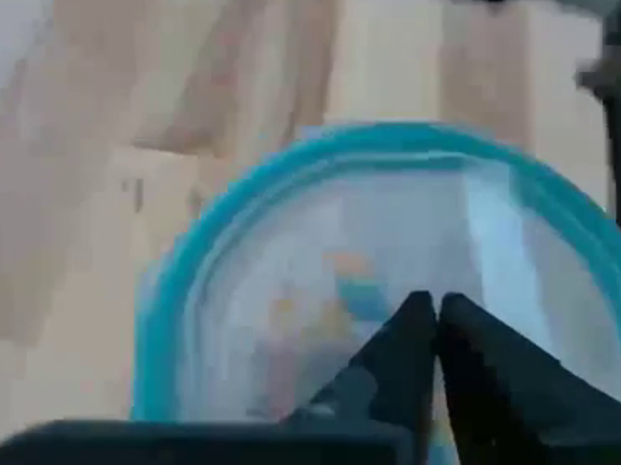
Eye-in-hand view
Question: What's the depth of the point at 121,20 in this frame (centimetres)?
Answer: approx. 22.7 centimetres

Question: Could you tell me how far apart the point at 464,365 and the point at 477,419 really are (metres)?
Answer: approx. 0.009 metres

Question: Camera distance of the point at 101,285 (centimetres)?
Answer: approx. 18.8 centimetres

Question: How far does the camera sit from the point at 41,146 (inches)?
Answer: approx. 8.0 inches

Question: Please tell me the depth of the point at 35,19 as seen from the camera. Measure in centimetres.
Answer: approx. 22.4 centimetres

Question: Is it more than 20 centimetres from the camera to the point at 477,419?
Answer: nope

